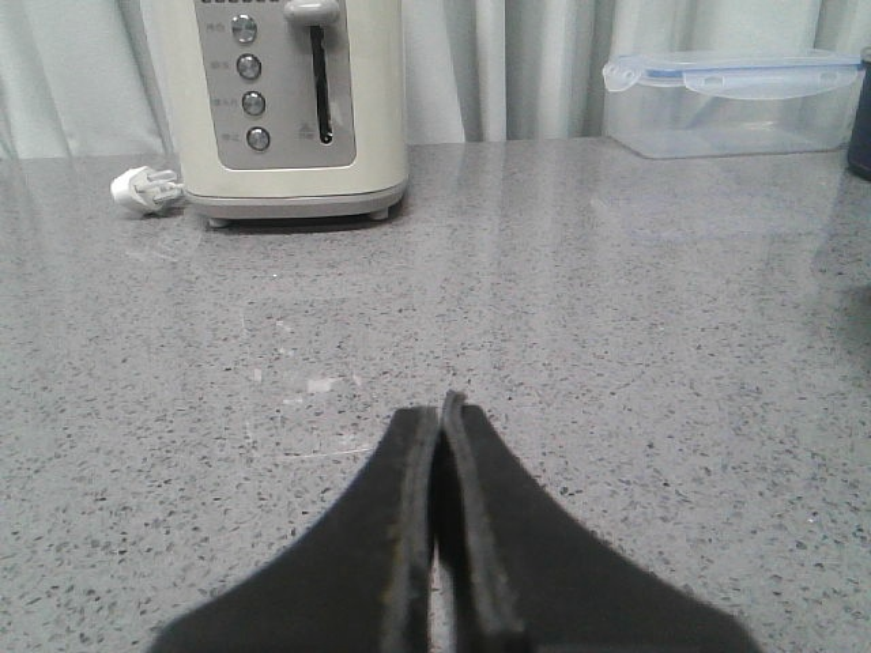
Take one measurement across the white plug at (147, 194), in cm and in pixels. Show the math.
Real size ≈ 3.3 cm
Edges: (145, 166), (149, 213)
Size in pixels = √((149 − 145)² + (213 − 166)²) = 47 px
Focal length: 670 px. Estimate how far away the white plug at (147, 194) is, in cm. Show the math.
Distance from the camera = focal length × real size ÷ size in pixels = 670 × 3.3 ÷ 47 = 47.0 cm
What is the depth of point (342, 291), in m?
0.354
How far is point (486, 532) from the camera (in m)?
0.077
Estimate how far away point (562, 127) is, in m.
0.696
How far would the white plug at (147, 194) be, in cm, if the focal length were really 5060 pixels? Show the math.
Distance from the camera = focal length × real size ÷ size in pixels = 5060 × 3.3 ÷ 47 = 355.3 cm
